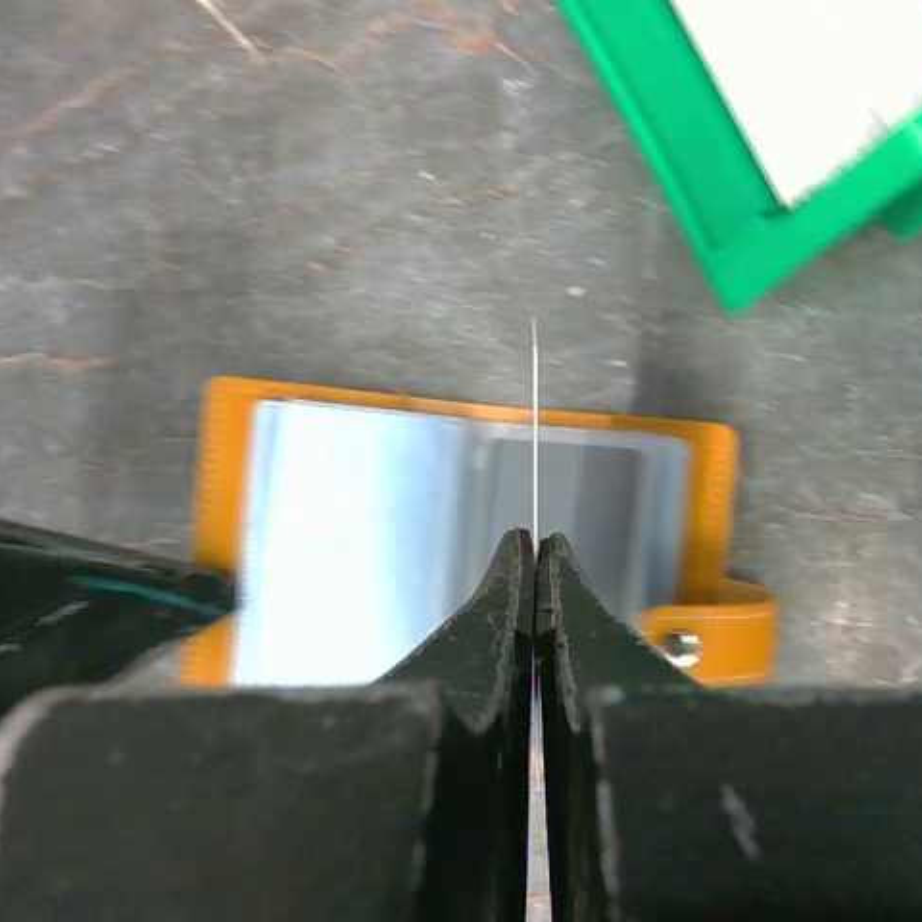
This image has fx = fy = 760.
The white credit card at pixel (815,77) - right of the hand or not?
yep
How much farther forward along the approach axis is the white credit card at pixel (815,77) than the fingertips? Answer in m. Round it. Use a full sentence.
Projected onto the approach axis, the distance from the fingertips to the white credit card at pixel (815,77) comes to 0.09 m.
